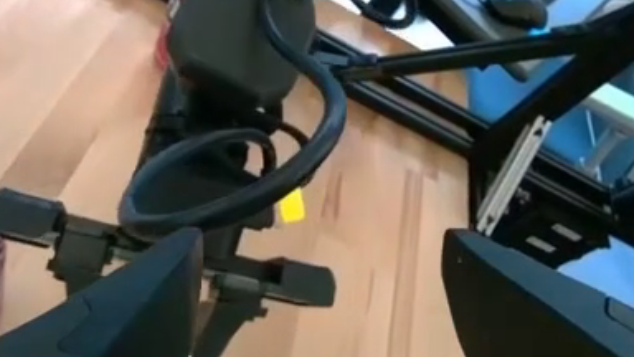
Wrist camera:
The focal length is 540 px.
Query: The spot at pixel (519, 195) is it farther from camera than the spot at pixel (103, 40)? (yes/no)
Result: yes
Query: The spot at pixel (91, 157) is it farther from camera than the spot at pixel (486, 286)? (yes/no)
Result: yes
Query: The spot at pixel (55, 57) is it farther from camera than the spot at pixel (179, 316)? (yes/no)
Result: yes
Query: How far does the camera sit from the spot at pixel (506, 290)?
Result: 0.085 metres
Query: What distance separates the spot at pixel (103, 40) from the spot at pixel (91, 157)?
Result: 0.148 metres
Query: Tell me how far it is between the spot at pixel (506, 290) and the spot at pixel (55, 57).
Result: 0.525 metres
